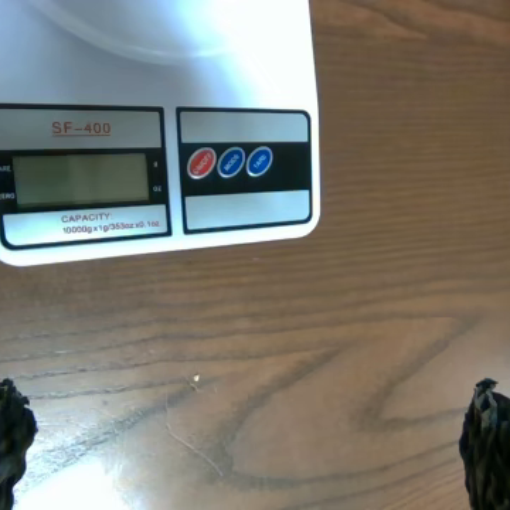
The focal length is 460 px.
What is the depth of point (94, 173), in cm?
18.8
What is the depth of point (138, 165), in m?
0.195
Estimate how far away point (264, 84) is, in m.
0.215
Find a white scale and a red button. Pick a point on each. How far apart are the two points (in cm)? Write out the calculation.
White scale: pixel (142, 98), depth ≈ 19.3 cm
Red button: pixel (201, 162), depth ≈ 20.7 cm
Gap across the image ≈ 3.4 cm
Depth gap = 20.7 - 19.3 = 1.4 cm
Distance = √(gap across the image² + depth gap²) = √(3.4² + 1.4²) = 3.7 cm
